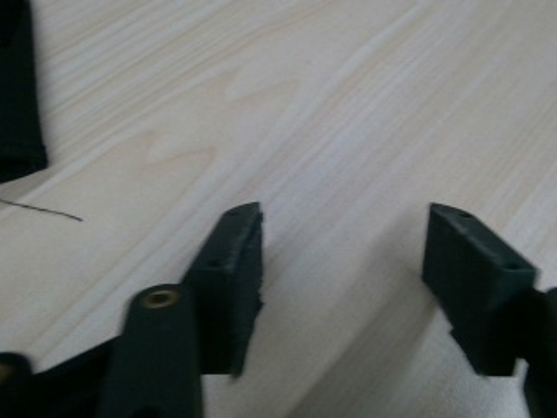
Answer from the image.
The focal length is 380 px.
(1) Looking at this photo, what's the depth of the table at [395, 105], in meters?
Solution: 0.137
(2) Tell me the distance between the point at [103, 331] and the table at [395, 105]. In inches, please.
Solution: 4.8
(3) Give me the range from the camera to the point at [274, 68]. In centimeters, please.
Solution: 14.9
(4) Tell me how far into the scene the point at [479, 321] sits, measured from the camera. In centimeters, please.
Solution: 7.0
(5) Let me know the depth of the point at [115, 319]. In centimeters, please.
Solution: 11.1
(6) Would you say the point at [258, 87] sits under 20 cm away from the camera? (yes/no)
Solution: Yes
